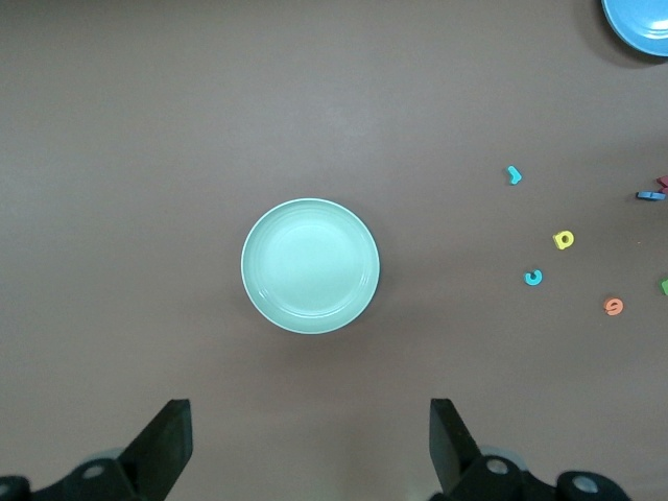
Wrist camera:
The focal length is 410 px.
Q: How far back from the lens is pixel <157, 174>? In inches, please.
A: It's roughly 22.9in from the lens.
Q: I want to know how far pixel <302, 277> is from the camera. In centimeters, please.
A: The camera is 60.0cm from pixel <302, 277>.
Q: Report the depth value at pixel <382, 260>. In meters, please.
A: It's about 0.602m away.
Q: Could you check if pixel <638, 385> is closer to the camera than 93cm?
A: Yes.
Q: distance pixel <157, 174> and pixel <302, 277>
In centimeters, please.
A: It comes to 25.6cm.
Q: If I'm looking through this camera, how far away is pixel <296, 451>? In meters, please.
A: Pixel <296, 451> sits about 0.651m away.
